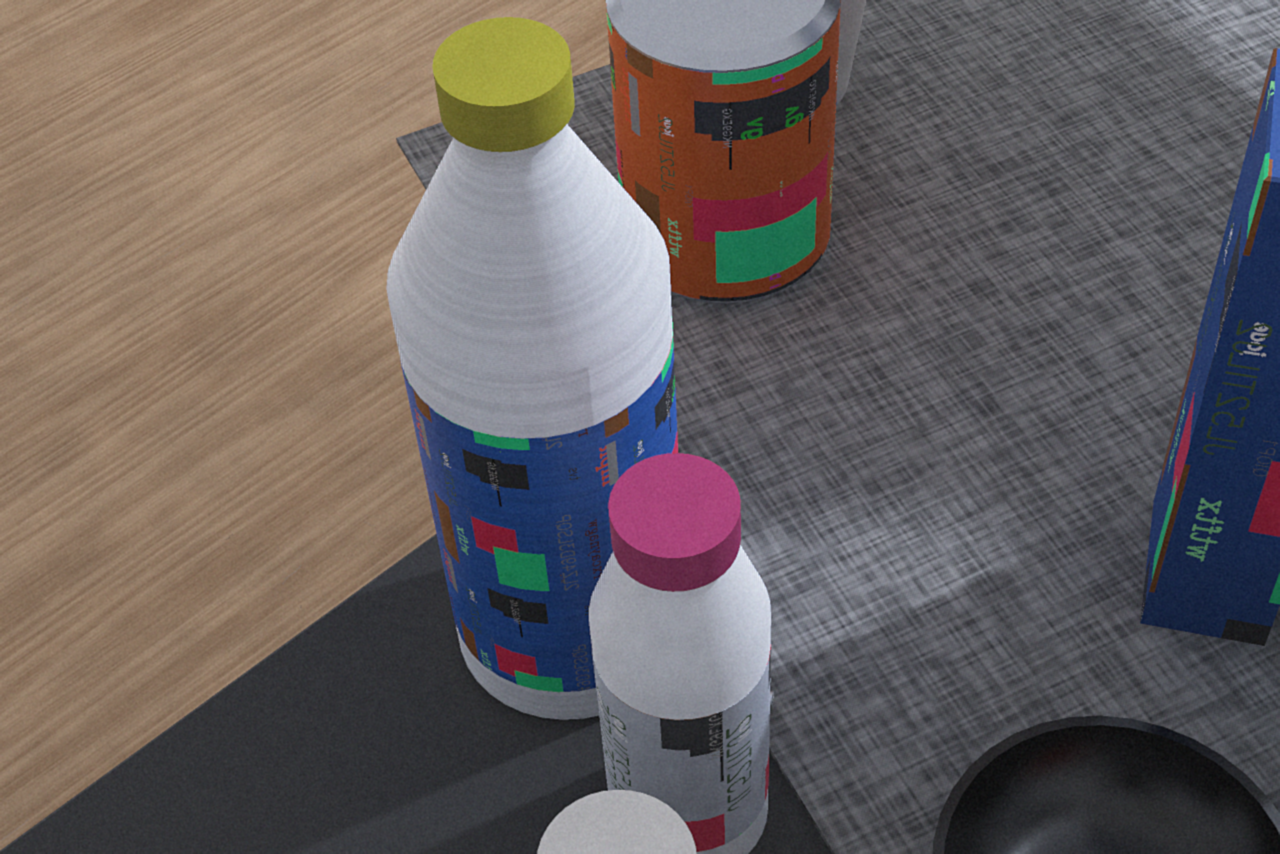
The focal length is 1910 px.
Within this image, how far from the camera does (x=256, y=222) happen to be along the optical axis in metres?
1.617

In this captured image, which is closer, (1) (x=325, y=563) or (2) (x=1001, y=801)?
(2) (x=1001, y=801)

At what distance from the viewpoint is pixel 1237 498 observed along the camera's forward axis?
1.696 feet

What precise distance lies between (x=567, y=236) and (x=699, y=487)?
0.064 meters

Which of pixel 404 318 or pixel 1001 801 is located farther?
pixel 1001 801

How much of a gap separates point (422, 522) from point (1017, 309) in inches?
31.92

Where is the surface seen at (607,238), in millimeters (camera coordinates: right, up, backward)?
(-7, 43, -441)

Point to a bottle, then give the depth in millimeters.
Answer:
(528,360), 441 millimeters

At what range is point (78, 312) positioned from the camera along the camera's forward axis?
1.558 metres

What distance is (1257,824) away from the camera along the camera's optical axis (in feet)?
1.665

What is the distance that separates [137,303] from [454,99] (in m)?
1.212

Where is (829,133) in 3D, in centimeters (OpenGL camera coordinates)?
(6.2, 9.6, -62.8)

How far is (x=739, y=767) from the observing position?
19.29 inches

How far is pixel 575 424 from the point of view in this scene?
0.458m

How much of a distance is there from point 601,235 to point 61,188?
4.336 ft

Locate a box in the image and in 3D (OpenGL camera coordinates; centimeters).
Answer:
[1228,426], at (15.3, 0.0, -49.7)

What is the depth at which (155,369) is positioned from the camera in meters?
1.514

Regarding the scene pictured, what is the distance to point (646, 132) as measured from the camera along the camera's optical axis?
61.1 cm

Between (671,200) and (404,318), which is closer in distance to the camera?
(404,318)
